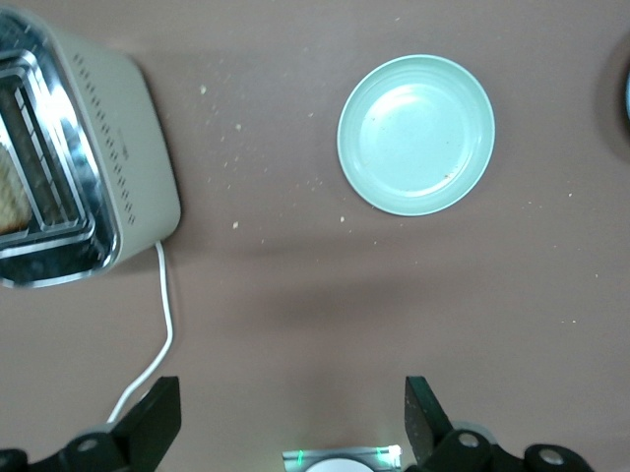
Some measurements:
### How much is the width of the blue plate at column 416, row 130? A rough figure will do. Tell me briefly.
The blue plate at column 416, row 130 is approximately 20 cm in width.

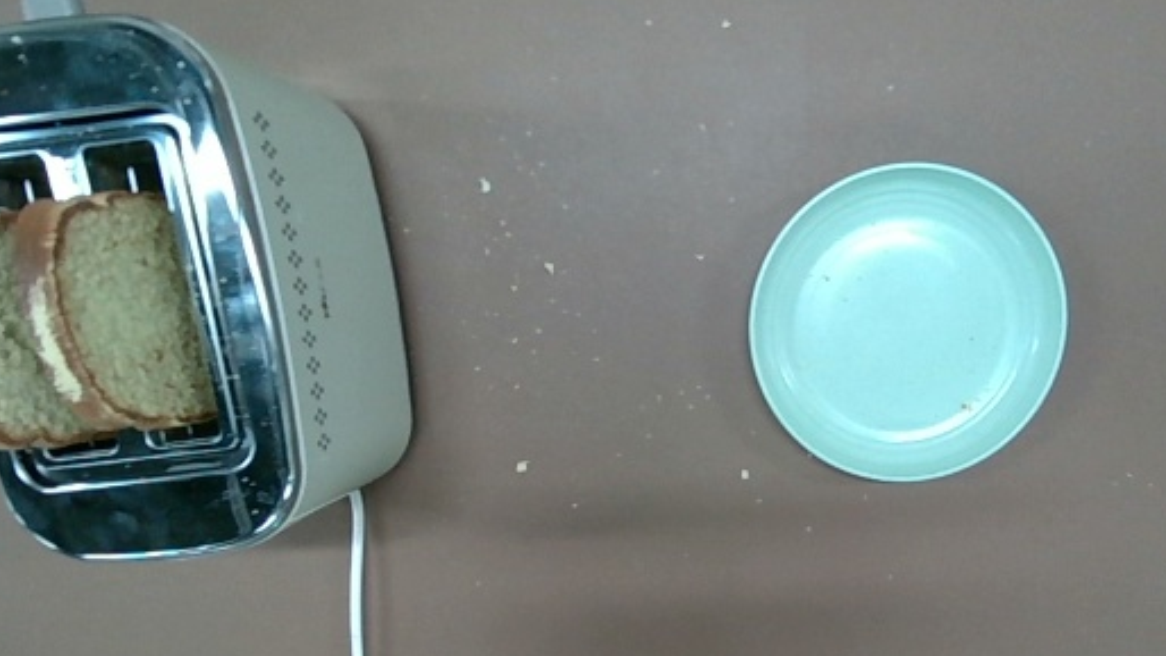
### How much is the width of the slice at column 96, row 257? A rough figure will do. Tell me briefly.
The slice at column 96, row 257 is approximately 7 cm in width.

